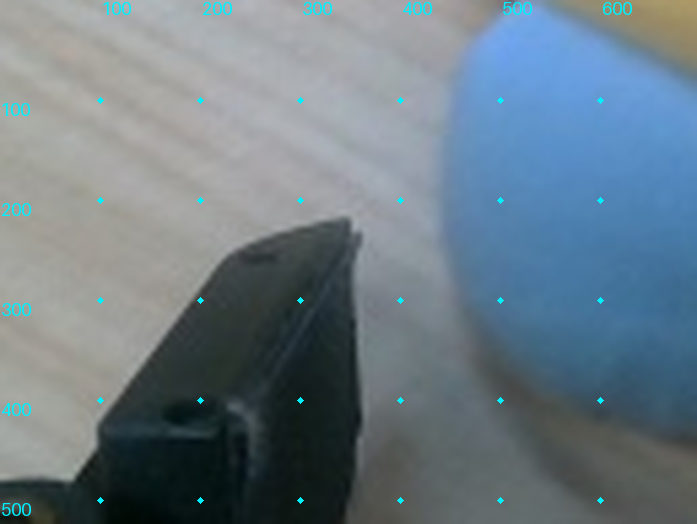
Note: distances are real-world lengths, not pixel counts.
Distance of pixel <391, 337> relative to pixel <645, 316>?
31 mm
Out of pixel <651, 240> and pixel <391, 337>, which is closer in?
pixel <651, 240>
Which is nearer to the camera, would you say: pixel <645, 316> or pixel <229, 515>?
pixel <229, 515>
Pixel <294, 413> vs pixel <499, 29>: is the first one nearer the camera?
yes
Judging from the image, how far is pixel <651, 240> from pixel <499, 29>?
28 mm
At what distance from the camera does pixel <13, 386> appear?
122 mm
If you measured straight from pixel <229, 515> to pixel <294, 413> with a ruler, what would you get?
11 mm
